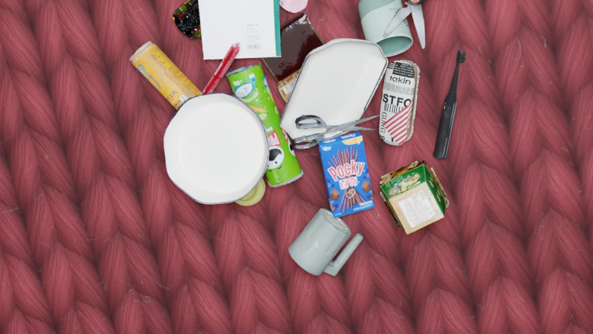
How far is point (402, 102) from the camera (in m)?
1.187
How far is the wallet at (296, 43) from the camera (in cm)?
122.4
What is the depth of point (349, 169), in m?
1.222
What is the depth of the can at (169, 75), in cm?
122.1
